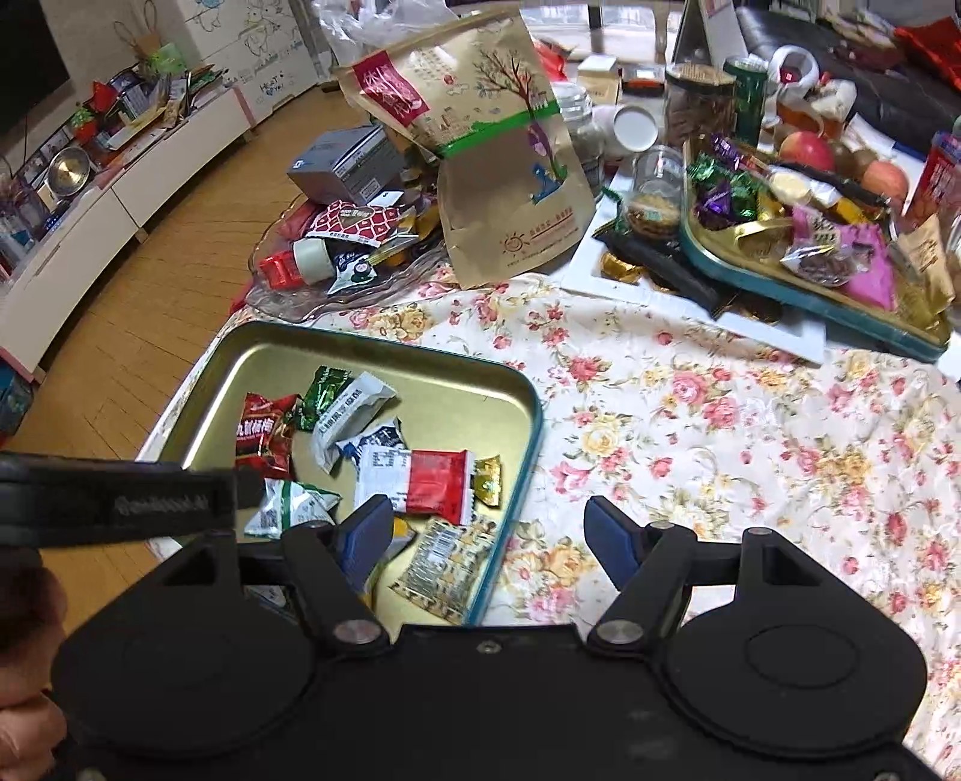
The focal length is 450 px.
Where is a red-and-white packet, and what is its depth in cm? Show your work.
Pixel: (418, 481)
Endpoints: (413, 513), (416, 450)
Size in pixels = √((416 − 413)² + (513 − 450)²) = 63 px
True size ≈ 4.0 cm
Distance = focal length × true size / size in pixels = 450 × 4.0 / 63 = 28.6 cm
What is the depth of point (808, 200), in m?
0.292
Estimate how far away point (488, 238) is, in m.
0.355
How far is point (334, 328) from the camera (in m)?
0.366
